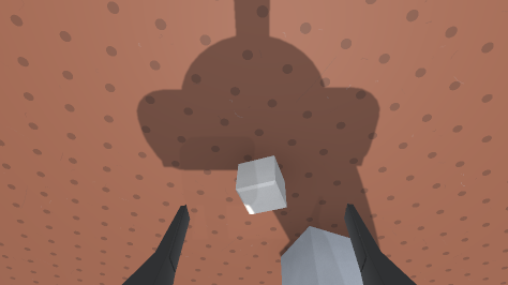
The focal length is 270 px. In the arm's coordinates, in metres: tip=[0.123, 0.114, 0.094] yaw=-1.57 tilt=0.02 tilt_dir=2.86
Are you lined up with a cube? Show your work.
Cube: at (260, 185)
Going straight down, the gripper lands at: (266, 197)
Error right in the image ~ -0.003 m
Error up in the image ~ 0.009 m
Image right, in the arm's axes = (cos(yaw), sin(yaw)) = (cos(-1.57), sin(-1.57)) = (0.001, -1.000)
Image up, in the arm's axes = (-sin(yaw), cos(yaw)) = (1.000, 0.001)
Move = error right * image right + error up * image up = -0.003 * (0.001, -1.000) + 0.009 * (1.000, 0.001) = (0.009, 0.003) m
Target = tip + move = (0.123, 0.114) + (0.009, 0.003) = (0.132, 0.117) m
Length of the move = sqrt(0.009**2 + 0.003**2) = 0.009 m
Lined up (within 0.02 m)? 0.009 < 0.02, so yes
